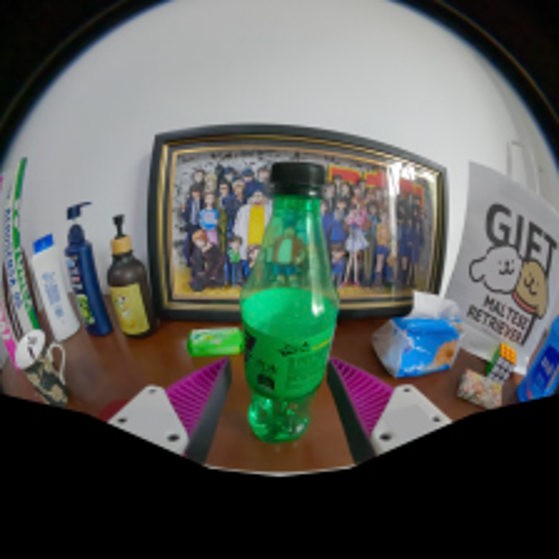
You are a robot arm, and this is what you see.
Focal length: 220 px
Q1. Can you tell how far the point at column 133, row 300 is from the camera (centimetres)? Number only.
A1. 28.6

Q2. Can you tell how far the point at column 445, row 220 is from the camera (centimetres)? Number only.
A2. 37.4

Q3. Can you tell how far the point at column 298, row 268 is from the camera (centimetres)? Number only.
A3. 11.5

